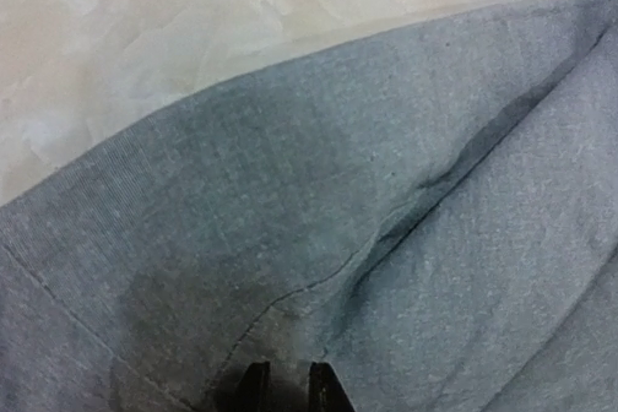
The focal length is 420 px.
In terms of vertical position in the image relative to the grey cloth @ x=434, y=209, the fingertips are further down.
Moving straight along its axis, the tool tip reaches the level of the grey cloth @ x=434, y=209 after 0.041 meters.
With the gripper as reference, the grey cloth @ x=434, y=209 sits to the right.
